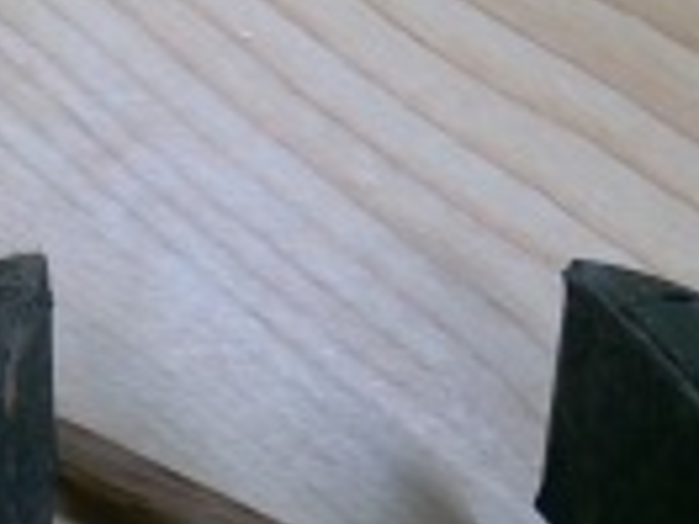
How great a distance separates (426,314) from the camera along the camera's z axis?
0.129m

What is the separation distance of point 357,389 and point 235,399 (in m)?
0.013

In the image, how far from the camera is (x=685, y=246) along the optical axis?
0.462 ft

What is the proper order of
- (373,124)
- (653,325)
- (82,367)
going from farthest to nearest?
(373,124), (82,367), (653,325)

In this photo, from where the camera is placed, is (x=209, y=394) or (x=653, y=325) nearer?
(x=653, y=325)

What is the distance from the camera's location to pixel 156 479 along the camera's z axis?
11.4 cm

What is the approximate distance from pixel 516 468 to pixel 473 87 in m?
0.049

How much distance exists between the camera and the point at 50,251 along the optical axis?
0.123 m

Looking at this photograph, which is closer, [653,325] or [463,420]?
[653,325]

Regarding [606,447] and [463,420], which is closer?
[606,447]

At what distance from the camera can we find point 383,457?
0.394 feet

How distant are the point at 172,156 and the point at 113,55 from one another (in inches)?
0.62

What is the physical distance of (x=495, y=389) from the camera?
127mm

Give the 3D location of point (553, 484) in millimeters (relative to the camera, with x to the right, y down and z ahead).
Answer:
(19, 22, 114)

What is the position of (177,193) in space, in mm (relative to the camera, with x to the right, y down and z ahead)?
(-20, -8, 130)

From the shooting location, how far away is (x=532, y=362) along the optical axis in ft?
0.424

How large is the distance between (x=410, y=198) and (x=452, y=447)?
30mm

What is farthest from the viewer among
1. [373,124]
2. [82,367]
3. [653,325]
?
[373,124]

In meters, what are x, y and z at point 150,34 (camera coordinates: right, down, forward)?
(-0.024, -0.028, 0.140)

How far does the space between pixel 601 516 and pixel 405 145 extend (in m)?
0.059

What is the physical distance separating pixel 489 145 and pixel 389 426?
0.129ft

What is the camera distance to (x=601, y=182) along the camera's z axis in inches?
5.62

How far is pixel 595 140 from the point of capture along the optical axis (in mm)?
146
